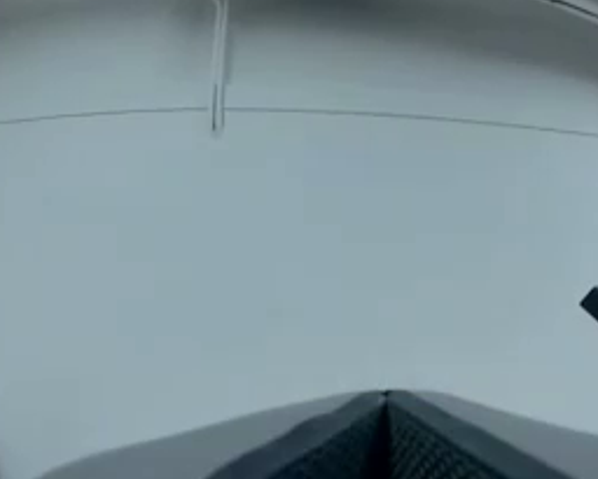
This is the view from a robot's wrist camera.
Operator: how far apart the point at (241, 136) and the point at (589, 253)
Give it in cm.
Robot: 136.5cm
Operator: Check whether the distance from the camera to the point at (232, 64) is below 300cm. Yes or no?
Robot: yes
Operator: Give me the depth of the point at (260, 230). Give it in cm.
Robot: 105.5cm
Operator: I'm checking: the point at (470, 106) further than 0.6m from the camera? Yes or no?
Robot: yes
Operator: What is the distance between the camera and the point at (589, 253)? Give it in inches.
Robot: 41.7in
